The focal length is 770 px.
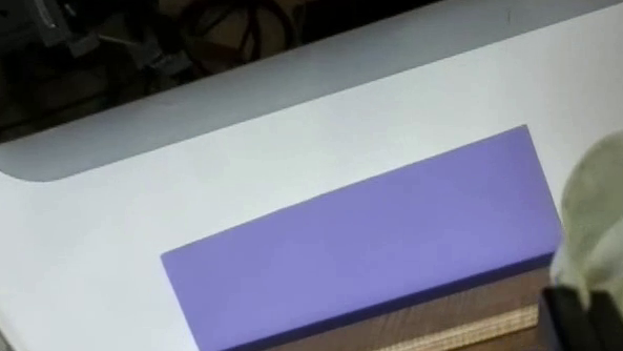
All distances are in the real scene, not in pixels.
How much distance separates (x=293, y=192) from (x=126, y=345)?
16.6cm

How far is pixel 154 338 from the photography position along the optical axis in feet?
1.826

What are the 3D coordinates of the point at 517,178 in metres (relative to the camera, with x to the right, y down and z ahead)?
(0.130, 0.001, 0.476)

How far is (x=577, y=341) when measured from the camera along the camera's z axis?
0.437 feet

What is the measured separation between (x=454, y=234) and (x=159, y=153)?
0.204 metres

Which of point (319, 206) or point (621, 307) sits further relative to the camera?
point (319, 206)

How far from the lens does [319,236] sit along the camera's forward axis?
51.6 cm

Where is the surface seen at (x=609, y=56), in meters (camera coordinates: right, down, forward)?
(0.180, -0.073, 0.455)

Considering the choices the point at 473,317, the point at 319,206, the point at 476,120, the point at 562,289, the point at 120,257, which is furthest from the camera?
the point at 120,257

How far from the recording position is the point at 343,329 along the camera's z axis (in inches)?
19.70

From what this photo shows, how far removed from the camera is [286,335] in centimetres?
52.9

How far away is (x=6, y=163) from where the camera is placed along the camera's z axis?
575mm

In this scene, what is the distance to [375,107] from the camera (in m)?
0.498

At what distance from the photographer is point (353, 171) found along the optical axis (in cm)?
50.6

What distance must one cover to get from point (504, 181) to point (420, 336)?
4.42 inches

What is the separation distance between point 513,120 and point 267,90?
6.31 inches

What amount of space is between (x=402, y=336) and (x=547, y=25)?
0.690 ft

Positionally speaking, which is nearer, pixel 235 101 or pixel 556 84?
pixel 556 84

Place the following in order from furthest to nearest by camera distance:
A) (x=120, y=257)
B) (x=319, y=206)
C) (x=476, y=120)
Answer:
(x=120, y=257) → (x=319, y=206) → (x=476, y=120)

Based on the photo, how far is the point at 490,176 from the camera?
0.481m

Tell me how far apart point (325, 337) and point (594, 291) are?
35.6 centimetres

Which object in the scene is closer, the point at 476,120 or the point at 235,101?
the point at 476,120

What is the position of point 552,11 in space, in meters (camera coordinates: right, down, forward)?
(0.146, -0.101, 0.464)
